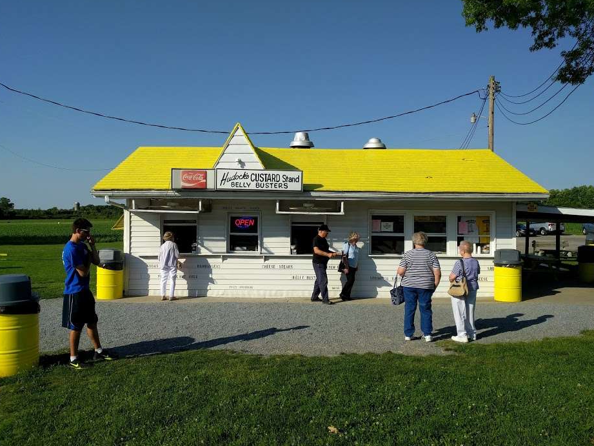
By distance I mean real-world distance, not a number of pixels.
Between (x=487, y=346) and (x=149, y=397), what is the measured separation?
5064 mm

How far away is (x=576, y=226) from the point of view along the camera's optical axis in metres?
70.2

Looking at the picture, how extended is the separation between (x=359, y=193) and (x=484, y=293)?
4.25 meters

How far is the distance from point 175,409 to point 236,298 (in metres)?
7.43

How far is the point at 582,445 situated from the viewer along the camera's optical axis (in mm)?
3948

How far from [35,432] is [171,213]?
322 inches

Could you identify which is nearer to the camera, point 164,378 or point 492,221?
point 164,378

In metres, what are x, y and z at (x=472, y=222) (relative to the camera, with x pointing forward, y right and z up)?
(12.54, 4.66, 0.02)

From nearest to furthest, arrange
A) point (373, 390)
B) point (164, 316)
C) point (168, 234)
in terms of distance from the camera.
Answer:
1. point (373, 390)
2. point (164, 316)
3. point (168, 234)

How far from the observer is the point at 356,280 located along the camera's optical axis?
12.2 m

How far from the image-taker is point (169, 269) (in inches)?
455

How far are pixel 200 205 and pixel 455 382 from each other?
7.82 metres

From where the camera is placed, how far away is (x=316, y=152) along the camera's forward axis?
14549 mm

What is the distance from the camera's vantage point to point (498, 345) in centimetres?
727

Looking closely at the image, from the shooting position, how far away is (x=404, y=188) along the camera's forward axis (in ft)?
40.2

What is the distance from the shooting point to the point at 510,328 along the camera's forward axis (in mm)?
8620

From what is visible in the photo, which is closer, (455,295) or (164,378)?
(164,378)

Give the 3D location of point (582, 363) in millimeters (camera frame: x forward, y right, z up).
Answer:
(6194, 3721, -1826)

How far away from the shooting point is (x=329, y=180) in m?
12.6

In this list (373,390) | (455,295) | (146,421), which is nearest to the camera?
(146,421)

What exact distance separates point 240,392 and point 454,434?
2.21m

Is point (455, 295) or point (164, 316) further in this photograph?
point (164, 316)

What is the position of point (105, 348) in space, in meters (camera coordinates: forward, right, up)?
(7.13, -2.92, -1.92)
